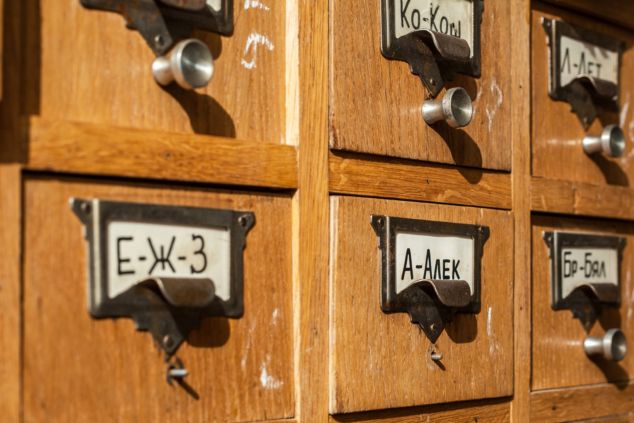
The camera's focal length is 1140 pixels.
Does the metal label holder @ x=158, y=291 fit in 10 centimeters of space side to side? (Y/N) Y
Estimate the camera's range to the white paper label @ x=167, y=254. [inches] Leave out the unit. 21.1
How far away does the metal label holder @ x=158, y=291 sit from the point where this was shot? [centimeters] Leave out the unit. 53.1
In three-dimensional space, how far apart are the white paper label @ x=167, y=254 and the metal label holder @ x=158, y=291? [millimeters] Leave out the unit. 19
